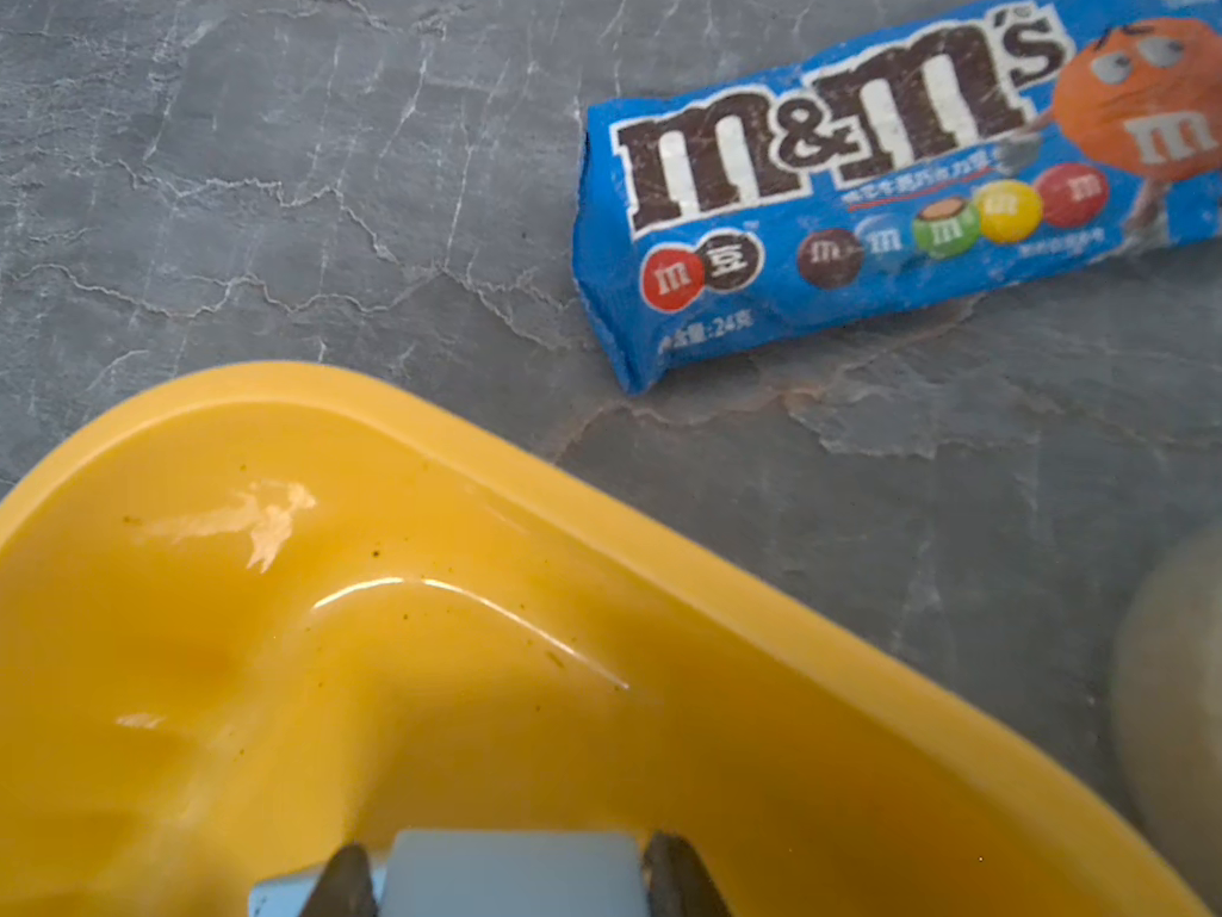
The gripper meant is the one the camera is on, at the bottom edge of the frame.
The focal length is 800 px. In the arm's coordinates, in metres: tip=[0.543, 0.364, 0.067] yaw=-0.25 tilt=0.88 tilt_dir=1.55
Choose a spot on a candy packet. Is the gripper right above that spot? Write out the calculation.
Candy packet: at (986, 132)
Spot straight below the gripper: (510, 879)
Gap right in the image ≈ 0.081 m
Gap up in the image ≈ 0.112 m
Image right, in the arm's axes = (cos(yaw), sin(yaw)) = (cos(-0.25), sin(-0.25)) = (0.969, -0.247)
Image up, in the arm's axes = (-sin(yaw), cos(yaw)) = (0.247, 0.969)
Move = gap right × image right + gap up × image up = 0.081 × (0.969, -0.247) + 0.112 × (0.247, 0.969) = (0.106, 0.089) m
Target = tip + move = (0.543, 0.364) + (0.106, 0.089) = (0.649, 0.453) m
Length of the move = √(0.106² + 0.089²) = 0.138 m
Lined up (within 0.02 m)? 0.138 ≥ 0.02, so no
